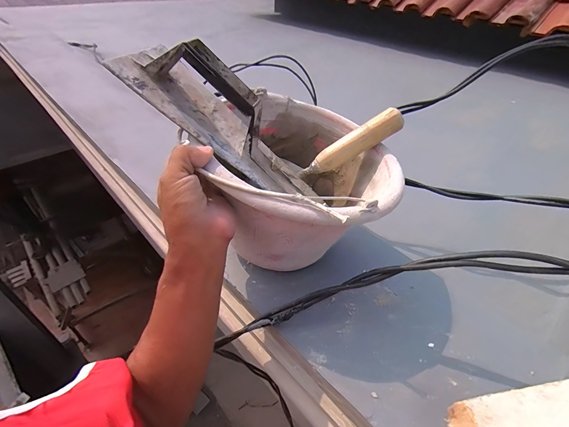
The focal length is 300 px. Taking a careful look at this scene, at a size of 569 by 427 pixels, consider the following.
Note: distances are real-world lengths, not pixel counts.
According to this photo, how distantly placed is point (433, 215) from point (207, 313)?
58.2cm

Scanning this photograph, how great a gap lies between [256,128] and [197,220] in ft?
0.46

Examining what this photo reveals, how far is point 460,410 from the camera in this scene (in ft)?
0.72

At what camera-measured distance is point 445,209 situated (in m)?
0.68

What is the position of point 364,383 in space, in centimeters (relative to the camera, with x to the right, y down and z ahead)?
(8.3, 17.7, 31.0)

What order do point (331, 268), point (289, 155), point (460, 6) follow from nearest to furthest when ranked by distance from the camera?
point (331, 268), point (289, 155), point (460, 6)

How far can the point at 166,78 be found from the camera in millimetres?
317

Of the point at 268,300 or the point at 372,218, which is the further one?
the point at 268,300

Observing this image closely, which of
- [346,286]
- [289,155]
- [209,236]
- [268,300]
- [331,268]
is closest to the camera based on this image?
[209,236]

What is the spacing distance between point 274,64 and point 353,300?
0.75 meters

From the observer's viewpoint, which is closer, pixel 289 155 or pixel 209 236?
pixel 209 236

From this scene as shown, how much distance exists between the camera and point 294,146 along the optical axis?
0.47m

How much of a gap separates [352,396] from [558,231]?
0.61m

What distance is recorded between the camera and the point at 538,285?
526mm

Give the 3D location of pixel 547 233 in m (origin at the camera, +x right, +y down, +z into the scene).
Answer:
(0.555, 0.043, 0.630)

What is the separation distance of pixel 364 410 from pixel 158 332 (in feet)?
0.70

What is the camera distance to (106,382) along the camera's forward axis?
268 millimetres

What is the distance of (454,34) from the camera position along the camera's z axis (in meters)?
1.55

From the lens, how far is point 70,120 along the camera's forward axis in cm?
74.9

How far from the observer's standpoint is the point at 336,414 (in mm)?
316

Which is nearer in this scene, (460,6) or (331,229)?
(331,229)

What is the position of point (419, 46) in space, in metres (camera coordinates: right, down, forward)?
(0.754, -0.930, 1.664)

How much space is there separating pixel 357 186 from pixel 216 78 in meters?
0.24
